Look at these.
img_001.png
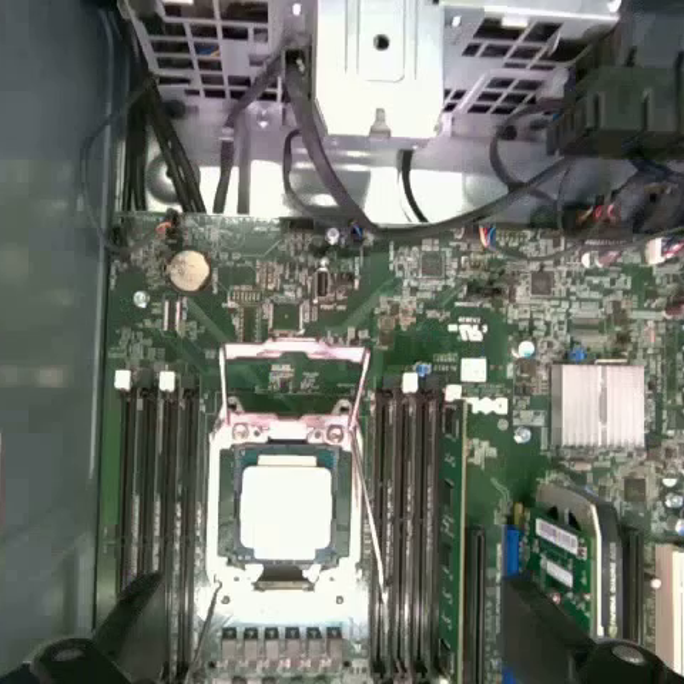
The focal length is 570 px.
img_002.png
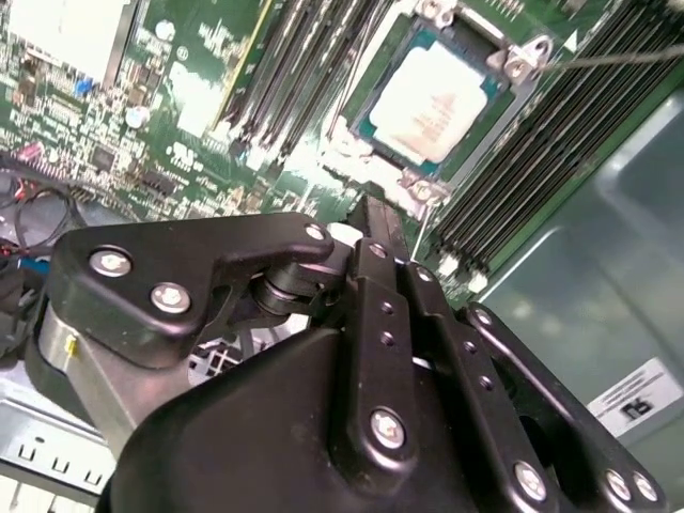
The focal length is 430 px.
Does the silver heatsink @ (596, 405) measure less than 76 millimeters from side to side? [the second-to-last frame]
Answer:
yes
